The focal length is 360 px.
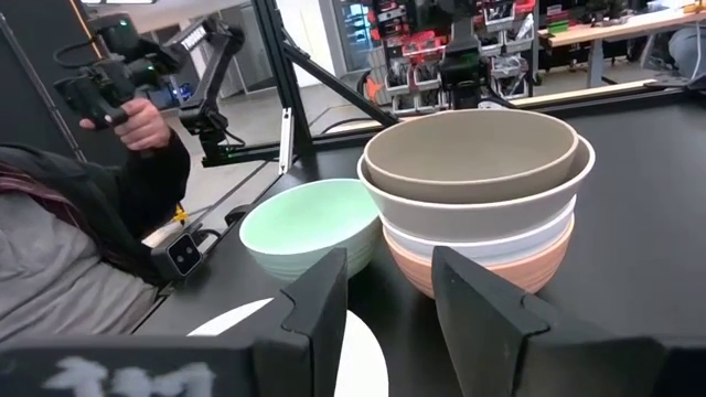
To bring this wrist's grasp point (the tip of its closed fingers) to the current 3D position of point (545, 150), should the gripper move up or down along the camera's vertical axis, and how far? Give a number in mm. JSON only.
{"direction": "up", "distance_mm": 50}

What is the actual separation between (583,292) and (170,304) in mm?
352

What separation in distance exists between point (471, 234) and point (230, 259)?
28.1 centimetres

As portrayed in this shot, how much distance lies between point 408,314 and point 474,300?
0.197m

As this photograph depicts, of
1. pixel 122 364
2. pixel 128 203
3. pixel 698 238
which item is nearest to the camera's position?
pixel 122 364

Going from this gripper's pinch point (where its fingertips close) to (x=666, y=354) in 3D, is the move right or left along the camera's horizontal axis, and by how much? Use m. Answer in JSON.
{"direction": "right", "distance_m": 0.020}

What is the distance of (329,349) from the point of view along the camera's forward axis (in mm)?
73

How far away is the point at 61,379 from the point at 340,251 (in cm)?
6.9

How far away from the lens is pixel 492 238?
0.182 m

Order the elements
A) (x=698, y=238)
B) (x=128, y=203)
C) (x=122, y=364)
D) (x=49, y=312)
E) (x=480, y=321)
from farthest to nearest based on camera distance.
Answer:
(x=128, y=203)
(x=49, y=312)
(x=698, y=238)
(x=480, y=321)
(x=122, y=364)

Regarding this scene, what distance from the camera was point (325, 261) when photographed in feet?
0.298

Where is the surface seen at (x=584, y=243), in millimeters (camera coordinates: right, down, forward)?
(182, 35, 275)

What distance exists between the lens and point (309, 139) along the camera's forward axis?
26.06 inches

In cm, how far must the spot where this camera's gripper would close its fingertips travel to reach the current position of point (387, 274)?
20.0

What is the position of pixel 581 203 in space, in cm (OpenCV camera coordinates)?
(20.6, 0.4, 31.4)

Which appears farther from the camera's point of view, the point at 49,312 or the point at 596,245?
the point at 49,312

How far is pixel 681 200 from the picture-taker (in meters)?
0.286

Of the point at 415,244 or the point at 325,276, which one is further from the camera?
the point at 415,244

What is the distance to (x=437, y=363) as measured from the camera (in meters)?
0.222

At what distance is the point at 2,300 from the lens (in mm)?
341

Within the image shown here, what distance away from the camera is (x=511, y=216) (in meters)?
0.173

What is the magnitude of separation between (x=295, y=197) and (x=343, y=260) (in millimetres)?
278

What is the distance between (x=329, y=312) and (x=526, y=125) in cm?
22.6

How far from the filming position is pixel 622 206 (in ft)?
0.975

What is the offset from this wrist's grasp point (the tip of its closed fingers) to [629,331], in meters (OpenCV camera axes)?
(0.155, 0.061, 0.100)

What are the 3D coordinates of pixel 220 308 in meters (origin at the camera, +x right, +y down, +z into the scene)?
(-0.119, 0.099, 0.319)

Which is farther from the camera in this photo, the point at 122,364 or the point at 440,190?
the point at 440,190
